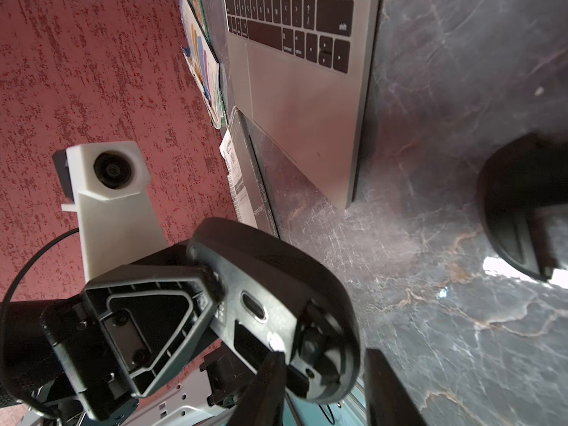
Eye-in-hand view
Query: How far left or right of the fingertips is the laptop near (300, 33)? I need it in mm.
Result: left: 17
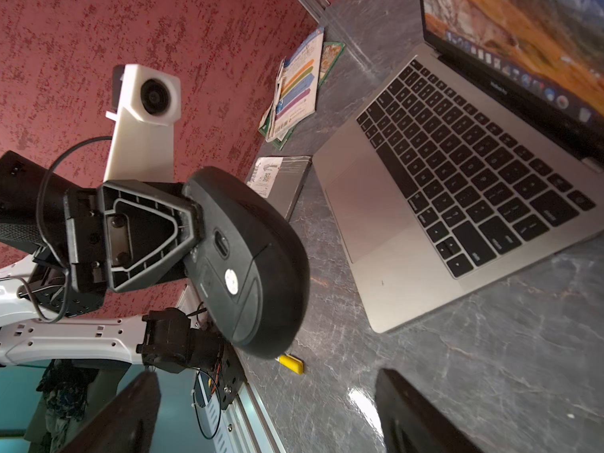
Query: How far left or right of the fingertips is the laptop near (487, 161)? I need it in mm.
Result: right: 211
